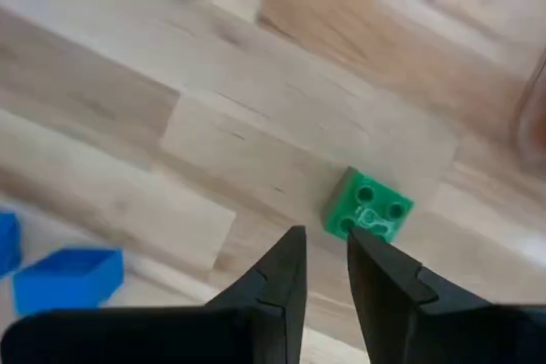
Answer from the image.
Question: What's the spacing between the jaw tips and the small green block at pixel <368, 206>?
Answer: 5.2cm

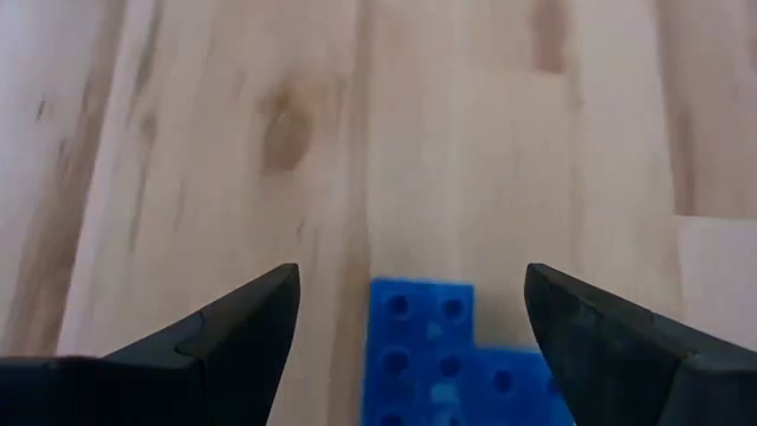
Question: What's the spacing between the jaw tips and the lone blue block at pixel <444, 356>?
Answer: 2.6cm

